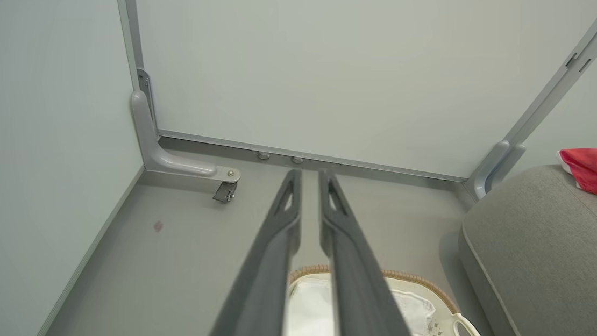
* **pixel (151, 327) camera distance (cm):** 43.8
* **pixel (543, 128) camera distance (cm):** 71.3
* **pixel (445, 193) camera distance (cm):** 88.5
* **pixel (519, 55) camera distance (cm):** 57.8
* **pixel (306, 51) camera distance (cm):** 56.7
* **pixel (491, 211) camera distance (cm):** 53.2
